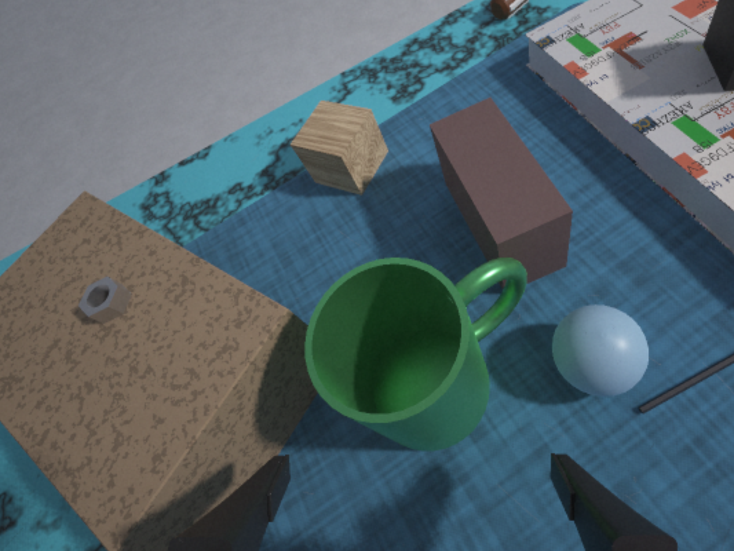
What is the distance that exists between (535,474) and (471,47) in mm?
322

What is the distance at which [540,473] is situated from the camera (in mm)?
220

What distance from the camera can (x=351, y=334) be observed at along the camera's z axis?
227 millimetres

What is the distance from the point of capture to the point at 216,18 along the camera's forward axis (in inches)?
71.52

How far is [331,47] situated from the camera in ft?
4.942

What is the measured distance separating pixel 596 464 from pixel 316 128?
25.9 cm

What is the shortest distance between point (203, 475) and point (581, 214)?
24.6 cm

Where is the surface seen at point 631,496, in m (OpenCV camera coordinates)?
(0.120, 0.099, 0.203)

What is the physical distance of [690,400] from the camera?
0.691 feet

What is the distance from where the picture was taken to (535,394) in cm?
23.5

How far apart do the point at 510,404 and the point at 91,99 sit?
2.055 metres

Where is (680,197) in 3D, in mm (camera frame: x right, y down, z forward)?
(184, -45, 249)

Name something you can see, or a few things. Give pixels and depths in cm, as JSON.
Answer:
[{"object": "nut", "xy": [99, 294], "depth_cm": 25.5}, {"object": "mug", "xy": [408, 347], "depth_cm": 26.5}, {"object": "box", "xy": [134, 378], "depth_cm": 23.0}, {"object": "block", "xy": [503, 190], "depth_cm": 22.6}, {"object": "ball", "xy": [601, 350], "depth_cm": 19.5}, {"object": "cube", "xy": [340, 146], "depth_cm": 29.9}]

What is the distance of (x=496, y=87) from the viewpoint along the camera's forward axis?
1.107ft

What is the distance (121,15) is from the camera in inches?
81.48
